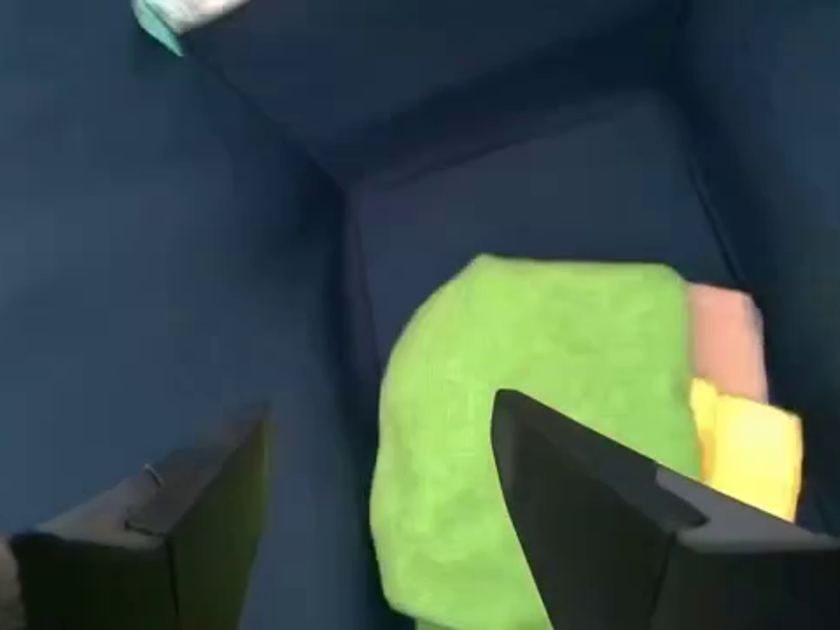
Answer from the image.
**how far forward along the gripper's axis is the pink towel at column 728, row 328 relative to the finger tips**
roughly 0.151 metres

**In order to align with the pink towel at column 728, row 328, should the arm translate left or right?**
right

